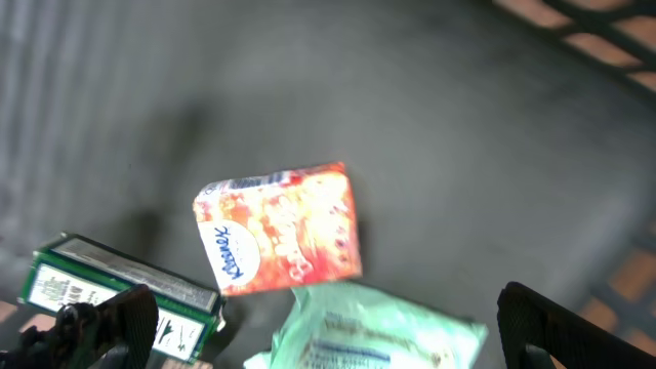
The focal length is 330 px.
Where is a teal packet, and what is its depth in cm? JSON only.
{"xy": [354, 328], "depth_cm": 18.2}
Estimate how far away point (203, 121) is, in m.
0.165
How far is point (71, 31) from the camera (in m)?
0.151
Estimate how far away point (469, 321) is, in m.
0.202
